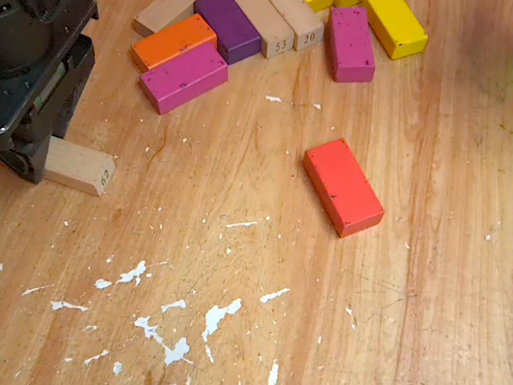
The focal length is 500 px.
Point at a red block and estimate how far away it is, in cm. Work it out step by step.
Position in the image: (343, 187)
Opposite edges: (320, 146), (364, 228)
Size in pixels = √((364 - 320)² + (228 - 146)²) = 93 px
True size ≈ 6.2 cm
Depth = focal length · true size / size in pixels = 500 · 6.2 / 93 = 33.3 cm
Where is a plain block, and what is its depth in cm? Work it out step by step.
Position in the image: (195, 73)
Opposite edges: (148, 97), (222, 58)
Size in pixels = √((222 - 148)² + (97 - 58)²) = 84 px
True size ≈ 6.3 cm
Depth = focal length · true size / size in pixels = 500 · 6.3 / 84 = 37.5 cm
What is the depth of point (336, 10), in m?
0.400
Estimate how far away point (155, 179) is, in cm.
34.7
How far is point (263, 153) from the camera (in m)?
0.358
